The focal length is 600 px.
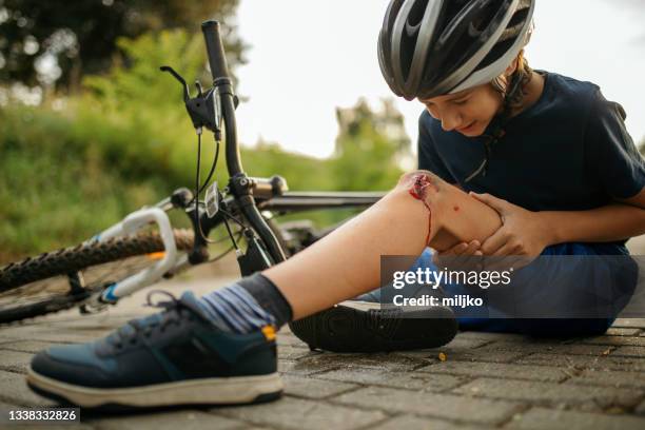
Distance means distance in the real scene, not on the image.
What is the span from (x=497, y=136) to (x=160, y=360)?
134 centimetres

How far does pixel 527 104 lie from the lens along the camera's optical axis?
6.69ft

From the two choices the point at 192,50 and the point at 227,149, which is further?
the point at 192,50

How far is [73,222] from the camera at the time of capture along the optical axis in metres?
6.46

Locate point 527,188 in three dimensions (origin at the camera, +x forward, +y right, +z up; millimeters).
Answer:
(2102, 723, 95)

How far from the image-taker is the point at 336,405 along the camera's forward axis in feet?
4.66

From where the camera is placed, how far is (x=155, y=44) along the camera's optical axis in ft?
31.9

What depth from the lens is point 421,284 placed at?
2164mm

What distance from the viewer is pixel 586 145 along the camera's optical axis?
1.93 meters

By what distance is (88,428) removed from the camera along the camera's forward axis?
1292 mm

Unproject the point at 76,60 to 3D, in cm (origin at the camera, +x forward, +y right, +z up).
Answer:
(1441, -595, 373)

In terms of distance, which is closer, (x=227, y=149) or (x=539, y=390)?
(x=539, y=390)

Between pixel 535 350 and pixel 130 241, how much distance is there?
6.00 feet

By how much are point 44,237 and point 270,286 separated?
543 centimetres

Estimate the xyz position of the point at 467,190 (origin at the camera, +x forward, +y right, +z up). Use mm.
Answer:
(2342, 570, 97)

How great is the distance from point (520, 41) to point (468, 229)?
0.66 meters

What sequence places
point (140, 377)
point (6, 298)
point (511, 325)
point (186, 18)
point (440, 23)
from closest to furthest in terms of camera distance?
point (140, 377)
point (440, 23)
point (511, 325)
point (6, 298)
point (186, 18)

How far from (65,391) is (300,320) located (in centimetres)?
84

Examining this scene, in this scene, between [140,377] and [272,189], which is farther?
[272,189]

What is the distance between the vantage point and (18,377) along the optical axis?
1.88m

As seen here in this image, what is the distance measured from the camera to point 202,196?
13.7ft

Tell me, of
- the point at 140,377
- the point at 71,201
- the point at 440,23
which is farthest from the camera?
the point at 71,201

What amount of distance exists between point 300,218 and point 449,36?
23.6 feet
